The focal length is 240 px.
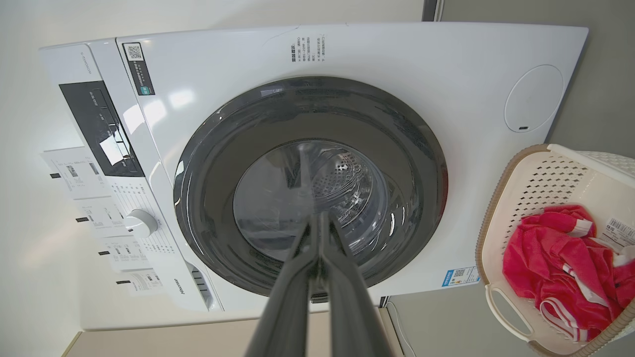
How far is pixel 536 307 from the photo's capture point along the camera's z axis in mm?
431

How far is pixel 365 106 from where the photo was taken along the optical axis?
39.4cm

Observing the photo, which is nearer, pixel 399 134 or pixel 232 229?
pixel 399 134

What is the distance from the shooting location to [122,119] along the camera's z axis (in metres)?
0.430

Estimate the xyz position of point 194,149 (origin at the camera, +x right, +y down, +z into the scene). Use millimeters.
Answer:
(-201, -78, 394)

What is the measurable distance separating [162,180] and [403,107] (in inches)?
18.62

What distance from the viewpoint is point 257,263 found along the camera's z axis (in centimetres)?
55.8

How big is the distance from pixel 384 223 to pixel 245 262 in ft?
1.052

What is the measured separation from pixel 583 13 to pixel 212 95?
0.670m

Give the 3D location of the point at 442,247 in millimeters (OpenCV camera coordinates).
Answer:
(309, 124, 607)

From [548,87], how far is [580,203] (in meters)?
0.223

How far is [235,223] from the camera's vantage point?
19.88 inches

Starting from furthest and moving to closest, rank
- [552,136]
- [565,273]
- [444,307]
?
[444,307] → [552,136] → [565,273]

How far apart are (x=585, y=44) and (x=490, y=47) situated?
0.192 m

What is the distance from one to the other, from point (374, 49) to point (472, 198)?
1.238ft

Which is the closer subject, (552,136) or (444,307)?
(552,136)

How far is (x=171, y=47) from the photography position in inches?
14.67

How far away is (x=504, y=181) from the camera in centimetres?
43.4

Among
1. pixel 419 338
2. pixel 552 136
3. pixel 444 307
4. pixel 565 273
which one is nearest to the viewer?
pixel 565 273

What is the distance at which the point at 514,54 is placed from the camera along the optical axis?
0.407 m

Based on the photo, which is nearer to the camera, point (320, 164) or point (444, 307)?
point (320, 164)

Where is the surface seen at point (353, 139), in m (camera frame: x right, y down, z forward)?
(0.061, -0.101, 0.426)

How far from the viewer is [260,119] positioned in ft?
1.264
